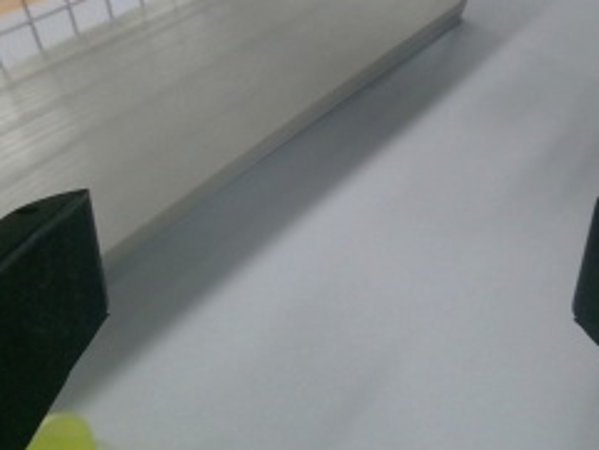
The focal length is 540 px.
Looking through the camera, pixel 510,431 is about 8 inches away.
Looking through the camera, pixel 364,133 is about 12 inches away.
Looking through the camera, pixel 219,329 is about 9 inches away.
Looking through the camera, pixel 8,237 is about 3 inches away.
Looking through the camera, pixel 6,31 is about 14 inches away.
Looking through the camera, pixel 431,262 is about 10 inches away.
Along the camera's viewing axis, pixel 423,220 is 10 inches out.
